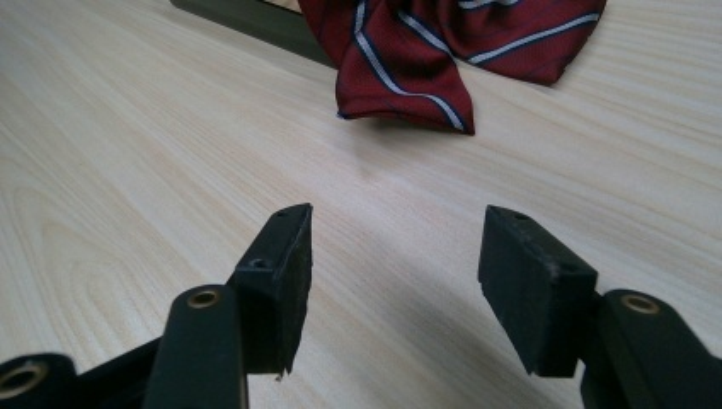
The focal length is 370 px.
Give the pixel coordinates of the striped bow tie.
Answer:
(443,51)

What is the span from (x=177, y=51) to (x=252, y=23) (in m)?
0.056

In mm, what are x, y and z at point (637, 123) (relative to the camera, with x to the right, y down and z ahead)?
(114, -33, 151)

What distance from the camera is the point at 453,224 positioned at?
0.146 meters

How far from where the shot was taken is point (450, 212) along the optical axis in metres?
0.149

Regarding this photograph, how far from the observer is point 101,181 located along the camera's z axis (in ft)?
0.657

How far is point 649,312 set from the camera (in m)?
0.061

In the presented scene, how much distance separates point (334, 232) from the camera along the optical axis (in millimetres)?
156

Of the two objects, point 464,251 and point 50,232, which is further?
point 50,232

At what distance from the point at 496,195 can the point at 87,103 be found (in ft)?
0.843

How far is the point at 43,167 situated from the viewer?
0.710ft

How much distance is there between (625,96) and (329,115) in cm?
13.3

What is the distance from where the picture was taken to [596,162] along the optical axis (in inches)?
5.76

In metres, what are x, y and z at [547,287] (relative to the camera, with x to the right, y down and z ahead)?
(0.034, 0.015, 0.068)

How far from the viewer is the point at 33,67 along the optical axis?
0.909ft

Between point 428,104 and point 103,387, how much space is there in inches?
5.54

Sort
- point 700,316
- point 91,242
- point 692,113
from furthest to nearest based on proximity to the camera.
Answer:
point 91,242 > point 692,113 > point 700,316

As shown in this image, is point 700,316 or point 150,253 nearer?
point 700,316
